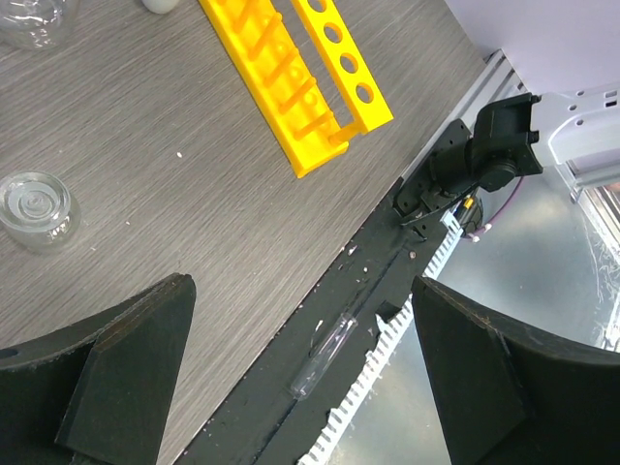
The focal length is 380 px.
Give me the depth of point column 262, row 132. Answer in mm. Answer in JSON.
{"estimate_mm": 408}
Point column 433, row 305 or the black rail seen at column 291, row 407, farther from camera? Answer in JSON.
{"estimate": "black rail seen at column 291, row 407"}
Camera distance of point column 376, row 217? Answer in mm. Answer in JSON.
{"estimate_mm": 468}
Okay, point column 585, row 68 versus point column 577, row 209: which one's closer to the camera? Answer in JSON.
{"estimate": "point column 585, row 68"}
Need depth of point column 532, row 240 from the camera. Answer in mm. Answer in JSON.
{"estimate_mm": 623}
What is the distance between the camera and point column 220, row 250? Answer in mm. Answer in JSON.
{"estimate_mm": 366}
